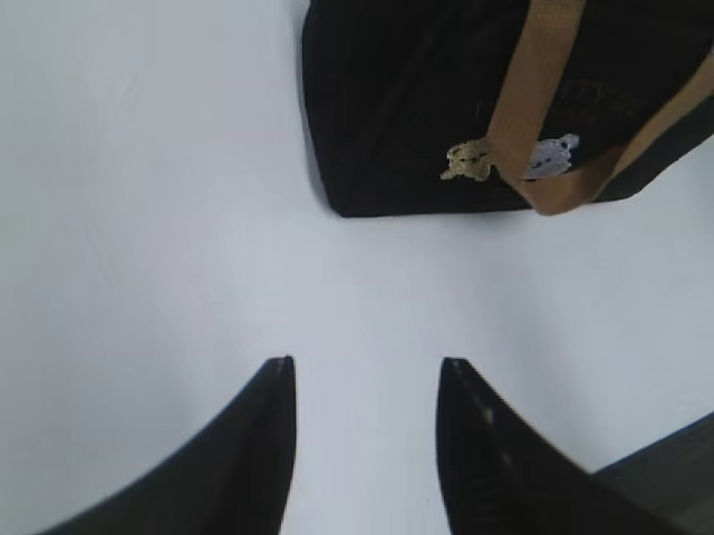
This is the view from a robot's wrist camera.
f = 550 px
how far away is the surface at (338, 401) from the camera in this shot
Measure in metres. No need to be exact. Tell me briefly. Measured from the camera, the surface at (338, 401) is 0.26 m away.
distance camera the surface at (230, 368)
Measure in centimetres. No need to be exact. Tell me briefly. The surface at (230, 368) has a depth from the camera of 25 cm.
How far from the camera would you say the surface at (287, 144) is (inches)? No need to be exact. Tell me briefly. In this image, the depth of the surface at (287, 144) is roughly 11 in.
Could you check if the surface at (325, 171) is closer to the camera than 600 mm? Yes
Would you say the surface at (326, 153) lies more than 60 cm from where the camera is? No
